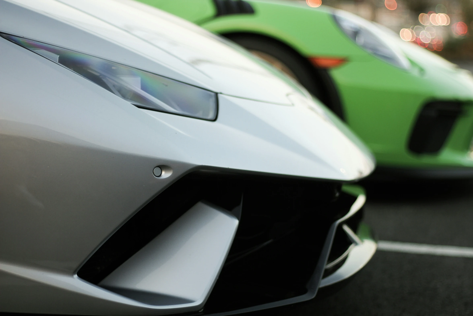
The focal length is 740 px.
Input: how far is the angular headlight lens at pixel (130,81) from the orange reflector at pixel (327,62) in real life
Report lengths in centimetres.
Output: Approximately 114.0 centimetres.
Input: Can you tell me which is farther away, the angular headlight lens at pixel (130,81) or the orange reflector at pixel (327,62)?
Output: The orange reflector.
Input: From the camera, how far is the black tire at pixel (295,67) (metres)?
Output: Approximately 2.752 metres.
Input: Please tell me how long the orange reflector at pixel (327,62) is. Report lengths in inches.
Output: Approximately 5.0 inches.
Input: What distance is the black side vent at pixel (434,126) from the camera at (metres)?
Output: Approximately 2.699 metres.
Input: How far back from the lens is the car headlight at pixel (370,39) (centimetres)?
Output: Approximately 280.1 centimetres.
